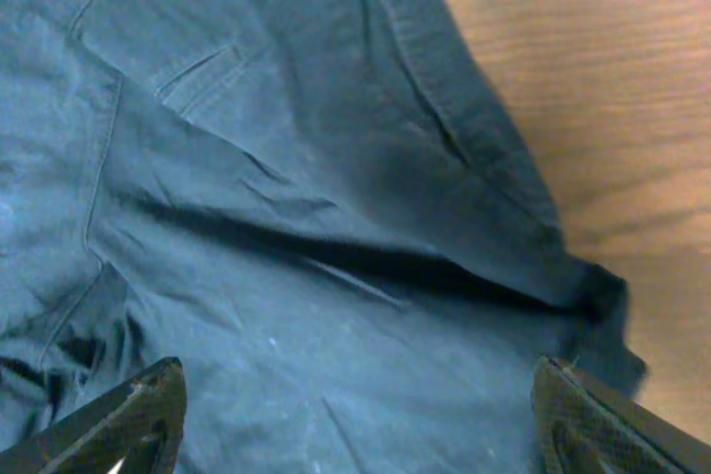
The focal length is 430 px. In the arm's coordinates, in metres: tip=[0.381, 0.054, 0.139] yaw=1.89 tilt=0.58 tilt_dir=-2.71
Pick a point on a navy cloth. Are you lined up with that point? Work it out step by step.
Navy cloth: pixel (244, 198)
Where the gripper would land: (374, 337)
Offset right in the picture ~ -0.078 m
Offset up in the picture ~ 0.079 m
Picture right, in the arm's axes = (cos(yaw), sin(yaw)) = (cos(1.89), sin(1.89)) = (-0.314, 0.949)
Picture up, in the arm's axes = (-sin(yaw), cos(yaw)) = (-0.949, -0.314)
Move = offset right * picture right + offset up * picture up = -0.078 * (-0.314, 0.949) + 0.079 * (-0.949, -0.314) = (-0.050, -0.099) m
Target = tip + move = (0.381, 0.054) + (-0.050, -0.099) = (0.331, -0.045) m
Length of the move = sqrt((-0.050)**2 + (-0.099)**2) = 0.111 m
Lined up (within 0.02 m)? 0.111 >= 0.02, so no
